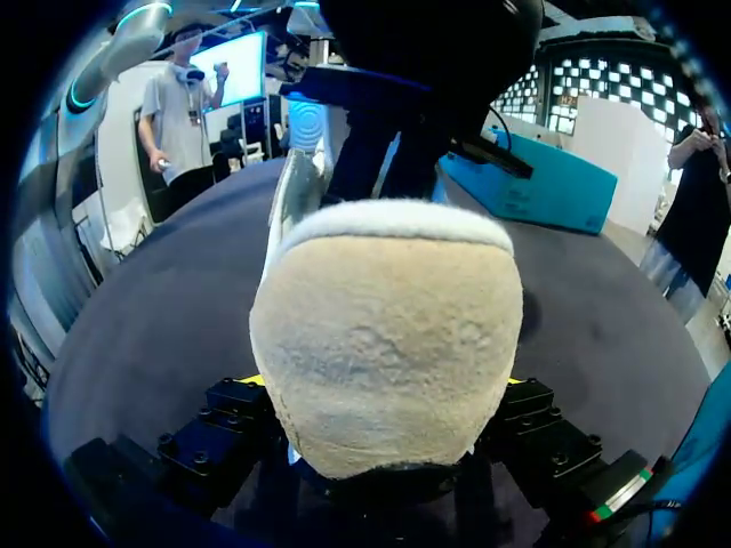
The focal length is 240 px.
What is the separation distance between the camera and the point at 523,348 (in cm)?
15.1

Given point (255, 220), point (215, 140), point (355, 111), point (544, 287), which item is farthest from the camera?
point (215, 140)

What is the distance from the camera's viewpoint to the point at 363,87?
0.09m

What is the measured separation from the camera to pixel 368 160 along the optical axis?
108mm

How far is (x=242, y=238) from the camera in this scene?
10.54 inches

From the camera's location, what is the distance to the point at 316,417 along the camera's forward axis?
5.3 centimetres

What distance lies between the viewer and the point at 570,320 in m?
0.17

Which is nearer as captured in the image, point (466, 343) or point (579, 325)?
point (466, 343)

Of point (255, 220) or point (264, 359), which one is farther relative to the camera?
point (255, 220)

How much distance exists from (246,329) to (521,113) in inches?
283.63

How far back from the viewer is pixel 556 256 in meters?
0.26

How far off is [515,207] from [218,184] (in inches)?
28.64

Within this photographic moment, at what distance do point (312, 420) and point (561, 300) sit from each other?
24.3 cm

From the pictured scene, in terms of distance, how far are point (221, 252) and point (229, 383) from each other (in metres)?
0.23

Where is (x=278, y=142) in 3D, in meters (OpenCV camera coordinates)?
(-1.995, -2.673, 3.762)

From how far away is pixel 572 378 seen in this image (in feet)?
0.41

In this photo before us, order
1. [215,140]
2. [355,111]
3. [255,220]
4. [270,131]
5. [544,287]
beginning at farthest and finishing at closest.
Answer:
[270,131]
[215,140]
[255,220]
[544,287]
[355,111]

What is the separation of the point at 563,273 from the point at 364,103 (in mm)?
278

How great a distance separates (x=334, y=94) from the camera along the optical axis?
91mm

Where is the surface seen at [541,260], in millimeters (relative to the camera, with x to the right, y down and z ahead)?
(198, -25, 249)

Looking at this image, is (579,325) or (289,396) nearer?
(289,396)

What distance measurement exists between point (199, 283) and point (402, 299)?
9.49 inches

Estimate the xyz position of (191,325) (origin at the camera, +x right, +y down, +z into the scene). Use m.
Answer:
(-0.159, 0.038, 0.152)
